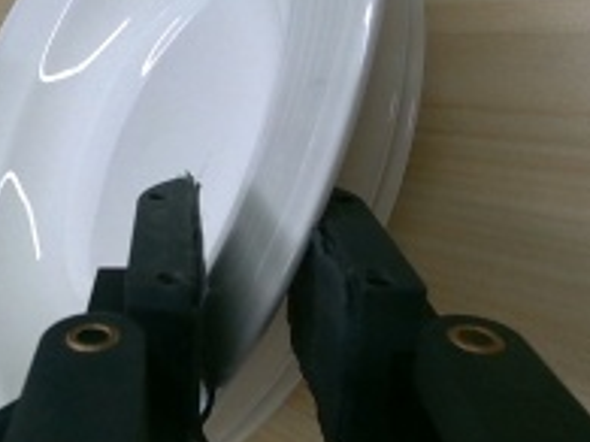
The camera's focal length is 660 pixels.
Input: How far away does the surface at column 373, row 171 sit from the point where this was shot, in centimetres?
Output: 12.1 centimetres
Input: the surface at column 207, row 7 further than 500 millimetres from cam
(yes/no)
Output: no
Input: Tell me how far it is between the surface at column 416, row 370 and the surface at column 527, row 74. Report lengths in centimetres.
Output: 10.8 centimetres
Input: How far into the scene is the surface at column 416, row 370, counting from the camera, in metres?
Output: 0.075 metres
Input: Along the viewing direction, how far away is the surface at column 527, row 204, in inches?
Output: 6.1 inches
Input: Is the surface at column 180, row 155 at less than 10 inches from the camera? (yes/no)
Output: yes
